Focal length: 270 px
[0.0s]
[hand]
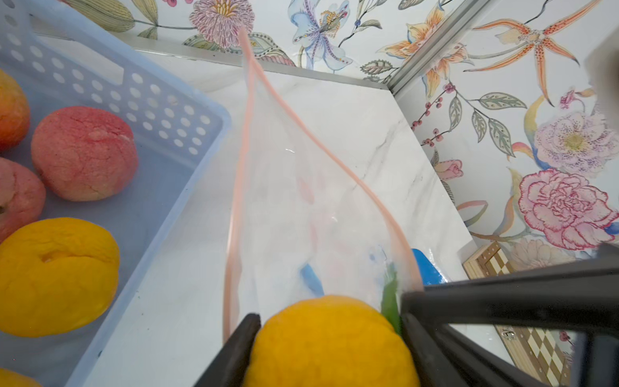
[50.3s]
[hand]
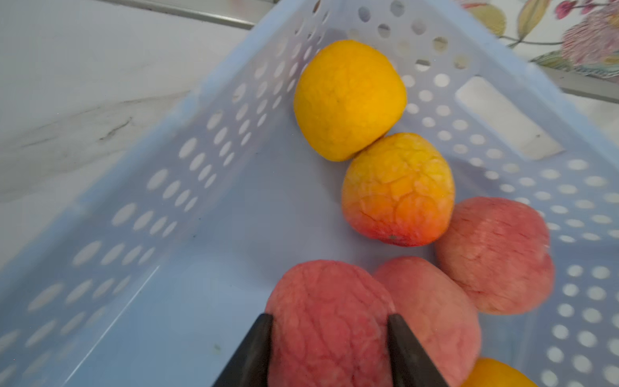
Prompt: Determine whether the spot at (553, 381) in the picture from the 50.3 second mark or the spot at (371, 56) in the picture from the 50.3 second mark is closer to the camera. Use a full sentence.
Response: Comparing how far the spot at (553, 381) in the picture from the 50.3 second mark and the spot at (371, 56) in the picture from the 50.3 second mark are from the camera, the nearer is the spot at (371, 56) in the picture from the 50.3 second mark.

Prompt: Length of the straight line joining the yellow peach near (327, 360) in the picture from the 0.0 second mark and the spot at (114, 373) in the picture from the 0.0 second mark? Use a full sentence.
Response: A straight line from the yellow peach near (327, 360) in the picture from the 0.0 second mark to the spot at (114, 373) in the picture from the 0.0 second mark would be 21.1 centimetres long.

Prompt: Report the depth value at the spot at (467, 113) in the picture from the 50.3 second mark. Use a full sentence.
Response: From the lens, the spot at (467, 113) in the picture from the 50.3 second mark is about 15.6 centimetres away.

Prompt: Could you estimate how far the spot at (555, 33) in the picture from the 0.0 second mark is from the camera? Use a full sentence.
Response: The spot at (555, 33) in the picture from the 0.0 second mark is at a depth of 44.8 centimetres.

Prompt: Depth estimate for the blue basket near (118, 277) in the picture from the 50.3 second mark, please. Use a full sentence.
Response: From where the picture was taken, the blue basket near (118, 277) in the picture from the 50.3 second mark is about 11.7 centimetres away.

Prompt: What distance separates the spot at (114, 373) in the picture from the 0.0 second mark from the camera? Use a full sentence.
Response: Looking through the camera, the spot at (114, 373) in the picture from the 0.0 second mark is about 20.4 centimetres away.

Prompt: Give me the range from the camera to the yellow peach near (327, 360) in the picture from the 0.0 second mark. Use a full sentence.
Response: In camera coordinates, the yellow peach near (327, 360) in the picture from the 0.0 second mark has a depth of 6.8 centimetres.

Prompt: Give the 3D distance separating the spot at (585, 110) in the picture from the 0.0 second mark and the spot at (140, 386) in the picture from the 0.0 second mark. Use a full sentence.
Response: A string stretched from the spot at (585, 110) in the picture from the 0.0 second mark to the spot at (140, 386) in the picture from the 0.0 second mark would measure 70.9 centimetres.

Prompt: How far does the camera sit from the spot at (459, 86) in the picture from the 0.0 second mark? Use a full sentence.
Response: The spot at (459, 86) in the picture from the 0.0 second mark appears at a camera distance of 58.9 centimetres.

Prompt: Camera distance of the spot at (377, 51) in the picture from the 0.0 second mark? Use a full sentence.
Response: The spot at (377, 51) in the picture from the 0.0 second mark lies at roughly 58.8 centimetres from the camera.

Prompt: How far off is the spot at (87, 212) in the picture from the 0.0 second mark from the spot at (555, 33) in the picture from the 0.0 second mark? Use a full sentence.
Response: The real-world distance between the spot at (555, 33) in the picture from the 0.0 second mark and the spot at (87, 212) in the picture from the 0.0 second mark is approximately 73.4 centimetres.

